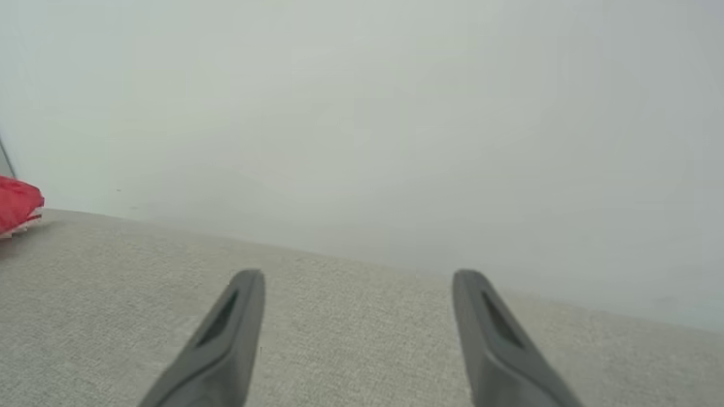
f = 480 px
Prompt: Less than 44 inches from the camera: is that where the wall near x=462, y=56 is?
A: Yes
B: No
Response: A

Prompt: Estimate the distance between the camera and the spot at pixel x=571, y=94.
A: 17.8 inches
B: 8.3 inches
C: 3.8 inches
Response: A

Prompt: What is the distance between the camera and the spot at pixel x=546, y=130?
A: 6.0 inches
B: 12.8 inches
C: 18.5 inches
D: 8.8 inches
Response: C

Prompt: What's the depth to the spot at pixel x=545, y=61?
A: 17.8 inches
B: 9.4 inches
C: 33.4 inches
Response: A

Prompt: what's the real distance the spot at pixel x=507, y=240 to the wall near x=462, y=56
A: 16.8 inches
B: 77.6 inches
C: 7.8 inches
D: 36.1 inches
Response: C

